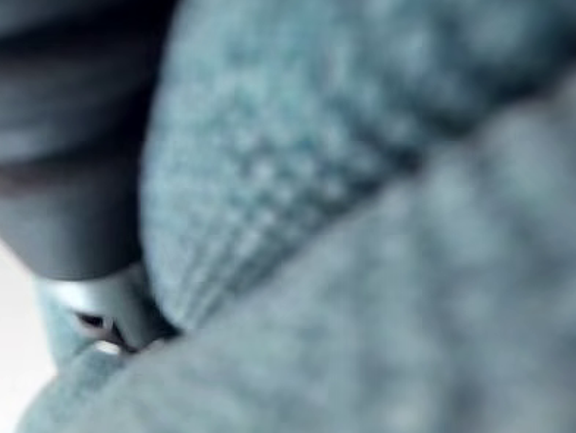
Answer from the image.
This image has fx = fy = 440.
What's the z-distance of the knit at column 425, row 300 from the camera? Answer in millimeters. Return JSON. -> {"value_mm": 49}
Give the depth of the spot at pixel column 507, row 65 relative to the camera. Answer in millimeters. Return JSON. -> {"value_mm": 84}
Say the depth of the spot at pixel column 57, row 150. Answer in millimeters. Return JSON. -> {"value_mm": 69}
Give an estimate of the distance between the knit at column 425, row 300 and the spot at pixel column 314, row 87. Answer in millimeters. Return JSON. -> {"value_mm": 41}
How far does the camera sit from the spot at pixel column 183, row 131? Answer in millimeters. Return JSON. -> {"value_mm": 79}
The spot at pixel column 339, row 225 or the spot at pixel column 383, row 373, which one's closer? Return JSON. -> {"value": "spot at pixel column 383, row 373"}
